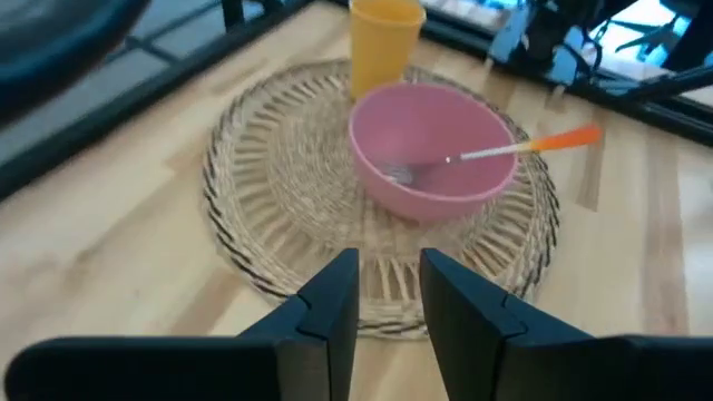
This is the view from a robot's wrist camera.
Were the orange handle exchanged with an item placed at the very middle of the picture, in which direction, left or right, would the orange handle be carried?
[1] right
[2] left
2
Is the orange handle's pixel x-coordinate less than half the image width?
[1] no
[2] yes
1
